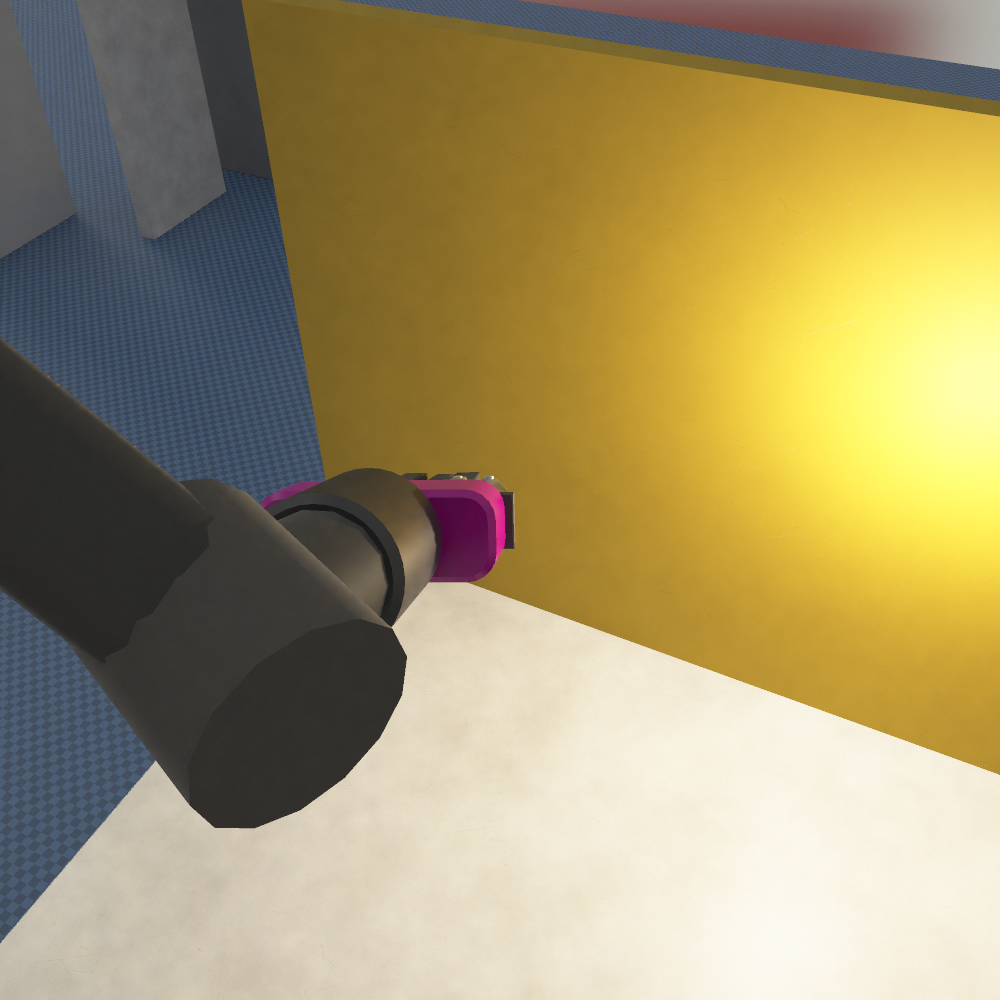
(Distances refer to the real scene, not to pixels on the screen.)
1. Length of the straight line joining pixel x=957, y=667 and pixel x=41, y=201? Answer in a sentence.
That's roughly 2.94m.
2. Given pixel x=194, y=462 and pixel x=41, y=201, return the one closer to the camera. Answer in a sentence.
Pixel x=194, y=462 is in front.
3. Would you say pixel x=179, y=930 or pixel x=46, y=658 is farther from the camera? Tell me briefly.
Looks like pixel x=46, y=658.
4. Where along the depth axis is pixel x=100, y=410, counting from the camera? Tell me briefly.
2.38m.
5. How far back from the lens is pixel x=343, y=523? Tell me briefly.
Close to 0.31m.
